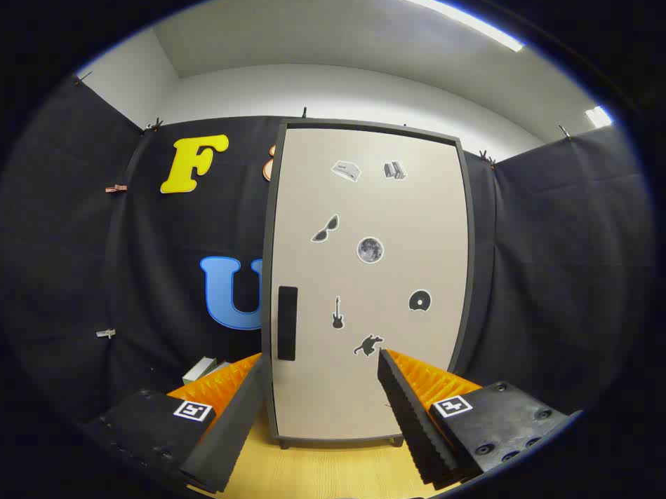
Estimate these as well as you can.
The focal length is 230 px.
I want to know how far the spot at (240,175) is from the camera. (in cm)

Approximately 78.0 cm.

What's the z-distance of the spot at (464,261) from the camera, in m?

Approximately 0.386 m.

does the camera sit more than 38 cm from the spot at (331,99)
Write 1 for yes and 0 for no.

1

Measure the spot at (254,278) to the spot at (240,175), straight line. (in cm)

Approximately 44.7 cm.

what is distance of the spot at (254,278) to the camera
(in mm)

Approximately 776 mm.

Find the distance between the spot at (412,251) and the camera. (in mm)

Approximately 385 mm.

